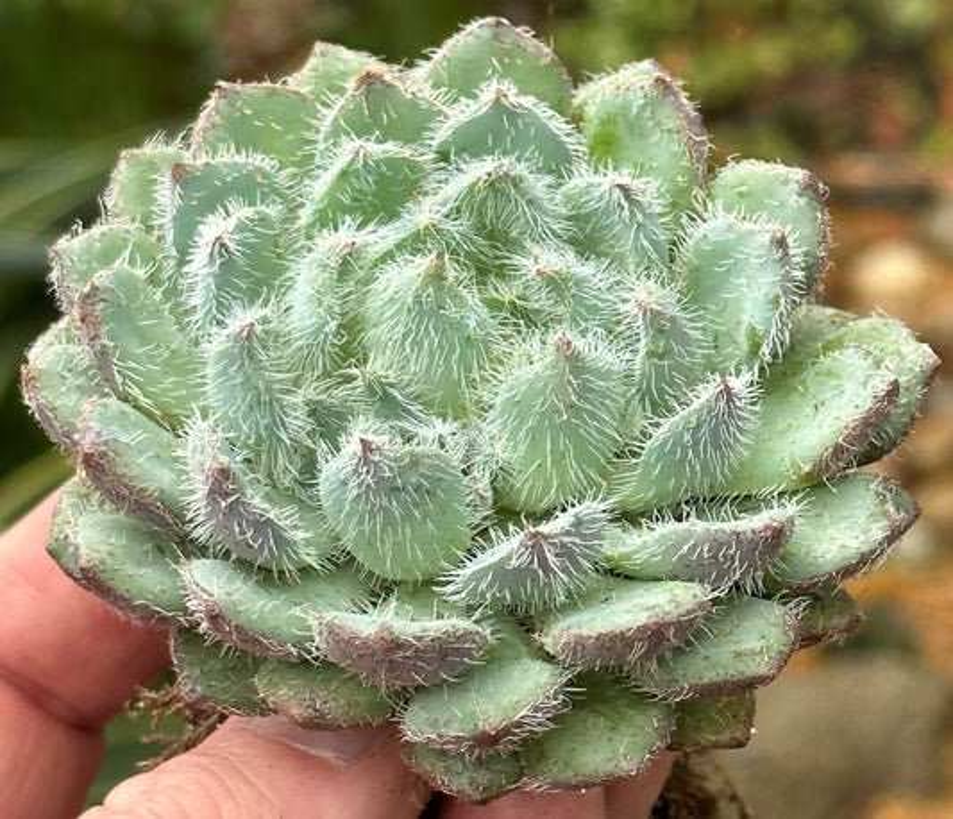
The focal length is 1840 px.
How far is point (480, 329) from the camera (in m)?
0.19
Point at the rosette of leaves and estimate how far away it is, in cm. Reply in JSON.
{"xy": [474, 413], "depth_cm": 18.7}
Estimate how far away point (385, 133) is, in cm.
19.8
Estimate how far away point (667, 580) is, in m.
0.18
